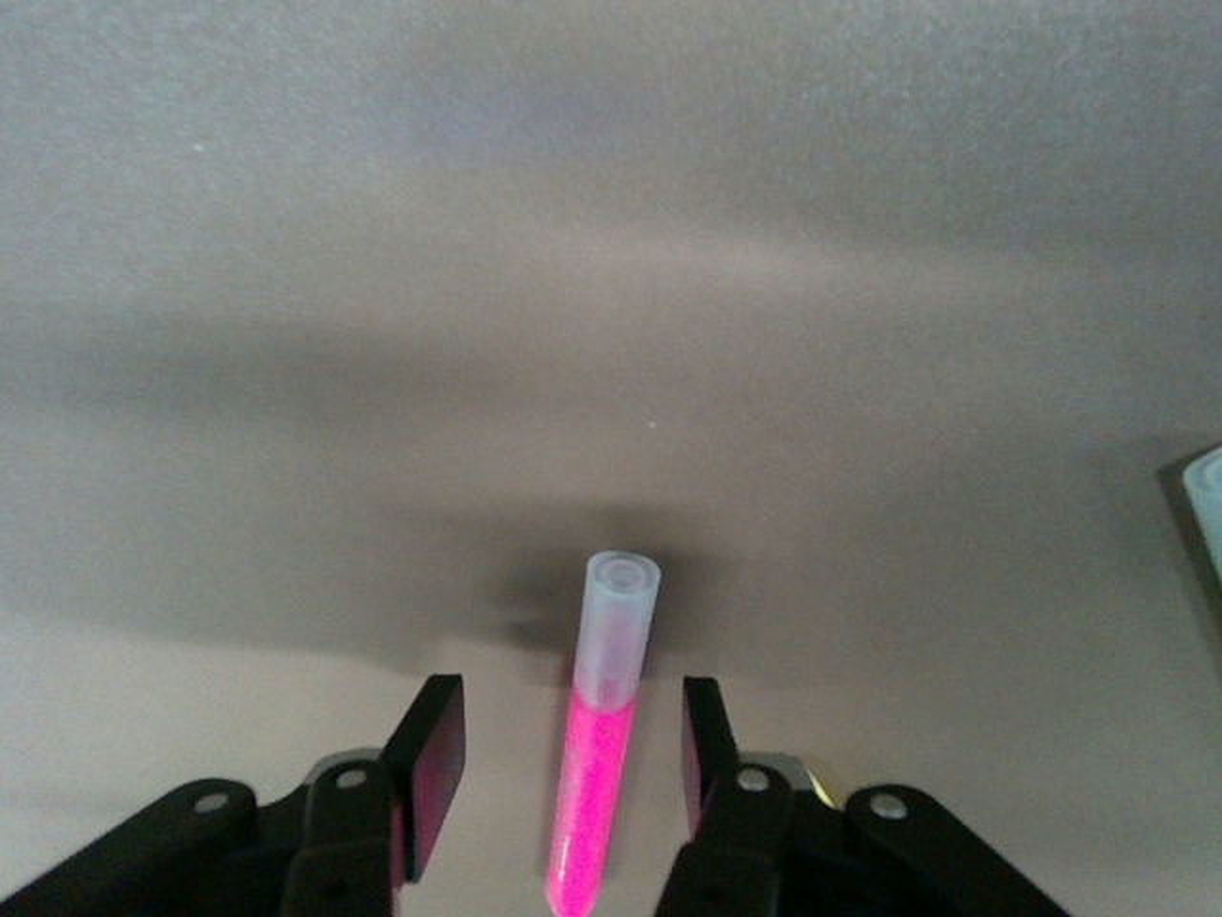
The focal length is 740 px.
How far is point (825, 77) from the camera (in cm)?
11.1
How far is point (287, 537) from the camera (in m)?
0.16
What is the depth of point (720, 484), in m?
0.15
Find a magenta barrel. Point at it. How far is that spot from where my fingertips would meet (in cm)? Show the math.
Where the fingertips would meet: pixel (569, 746), depth ≈ 16.4 cm
Magenta barrel: pixel (592, 803), depth ≈ 18.7 cm
Ahead = object depth − fingertip depth = 18.7 − 16.4 = 2.3 cm
Right of the fingertips ≈ 0.4 cm
Down from the fingertips ≈ 2.3 cm
Total distance = √(ahead² + right² + down²) = √(2.3² + 0.4² + 2.3²) = 3.3 cm
